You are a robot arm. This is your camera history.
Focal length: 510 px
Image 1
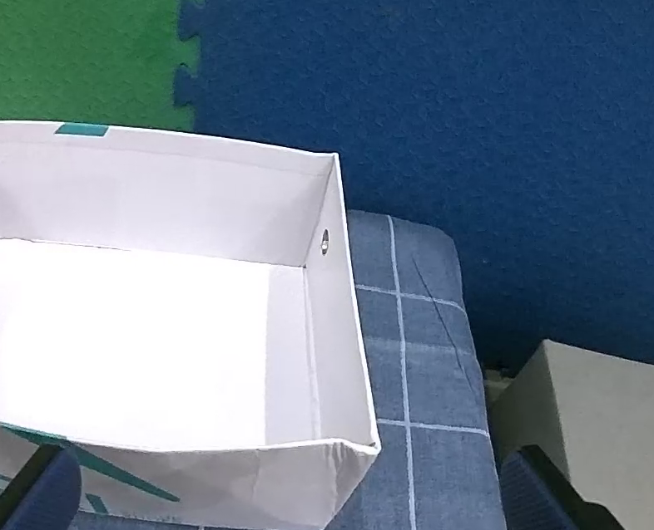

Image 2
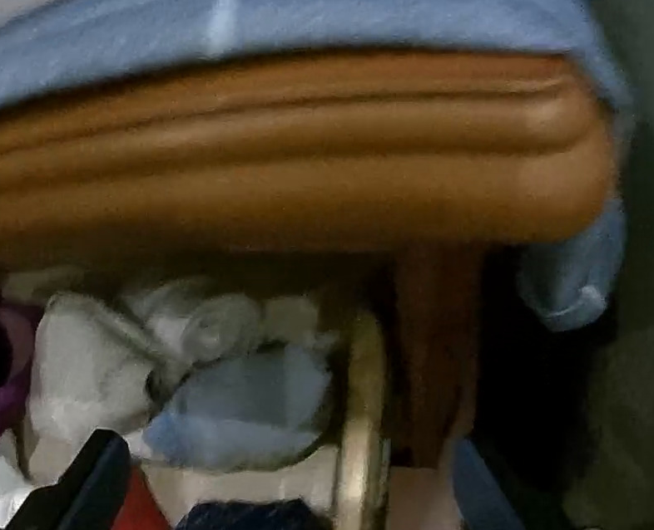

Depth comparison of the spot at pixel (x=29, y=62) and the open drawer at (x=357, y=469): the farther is the open drawer at (x=357, y=469).
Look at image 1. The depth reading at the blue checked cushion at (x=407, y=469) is 31.3 cm.
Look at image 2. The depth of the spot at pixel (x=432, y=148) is 8.4 cm.
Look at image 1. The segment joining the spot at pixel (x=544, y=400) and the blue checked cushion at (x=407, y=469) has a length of 20.8 cm.
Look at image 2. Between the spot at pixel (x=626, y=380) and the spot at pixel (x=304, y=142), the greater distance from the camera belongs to the spot at pixel (x=626, y=380).
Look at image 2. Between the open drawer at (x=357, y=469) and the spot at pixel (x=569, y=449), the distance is 25.7 cm.
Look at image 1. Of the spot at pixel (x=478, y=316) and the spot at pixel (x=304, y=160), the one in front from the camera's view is the spot at pixel (x=304, y=160).
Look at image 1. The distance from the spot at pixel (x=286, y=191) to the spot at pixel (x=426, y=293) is 15.6 cm.
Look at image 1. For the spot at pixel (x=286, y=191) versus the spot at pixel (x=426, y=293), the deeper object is the spot at pixel (x=426, y=293).
